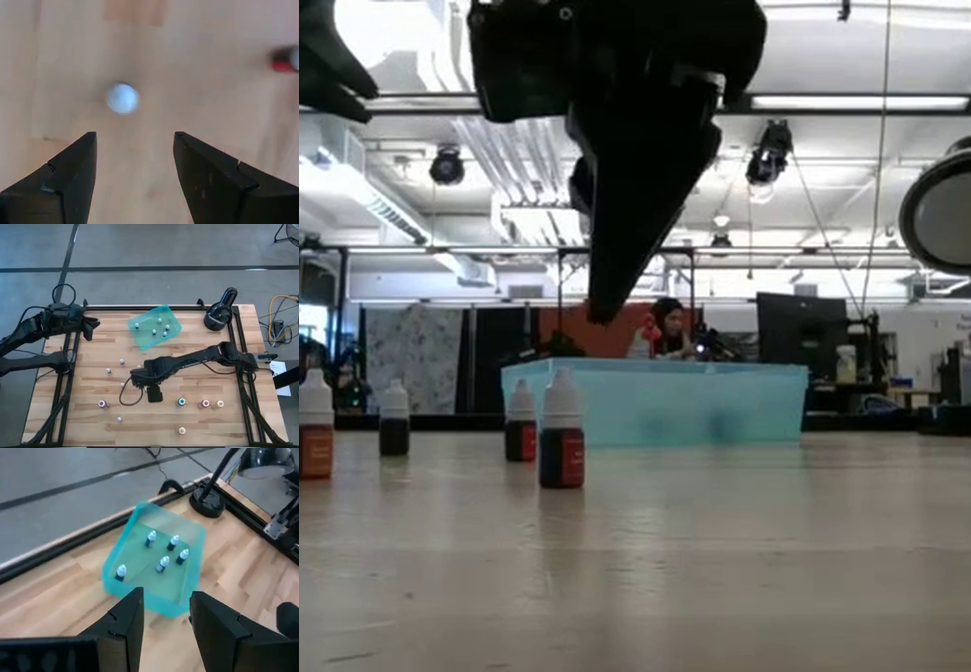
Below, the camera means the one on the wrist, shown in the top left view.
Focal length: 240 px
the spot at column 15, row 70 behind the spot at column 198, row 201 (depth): 73 mm.
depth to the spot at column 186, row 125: 185 mm.
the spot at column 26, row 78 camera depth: 164 mm.
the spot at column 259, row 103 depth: 188 mm.
